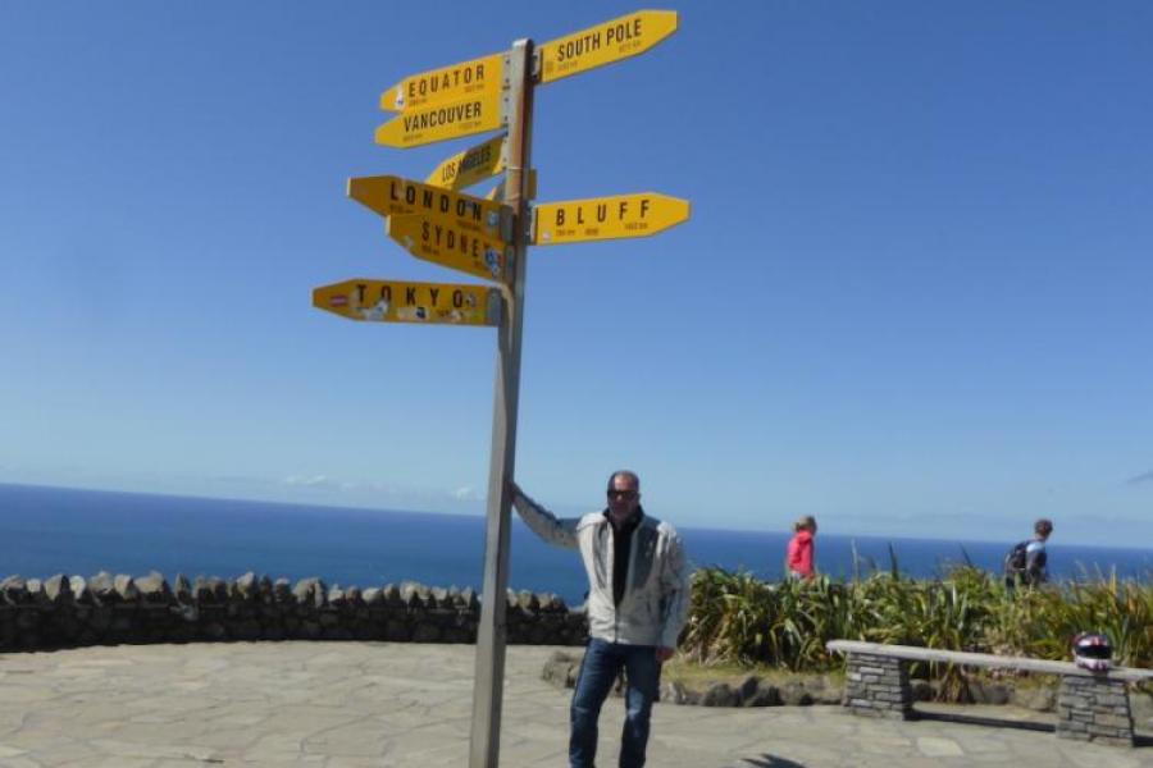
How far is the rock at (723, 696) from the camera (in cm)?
796.9
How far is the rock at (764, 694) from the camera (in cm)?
808.6
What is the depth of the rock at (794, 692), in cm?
817.2
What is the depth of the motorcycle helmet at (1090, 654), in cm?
715.0
